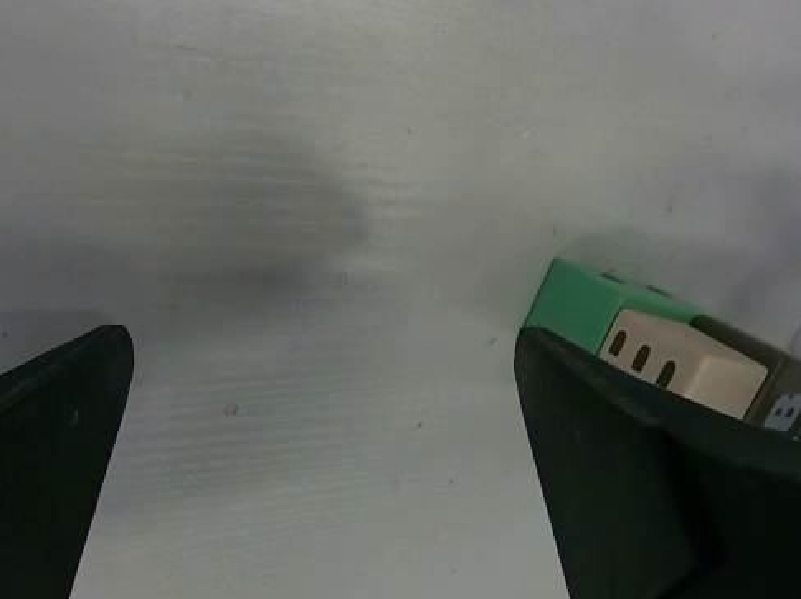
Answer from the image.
When listing objects in order starting from the image's right edge, does the tan cube at (674, 357) come after or before the gripper?
Answer:
Before.
For the tan cube at (674, 357) to be kept by the crop, which half of the frame should be trimmed off, right or left?
Answer:
Left.
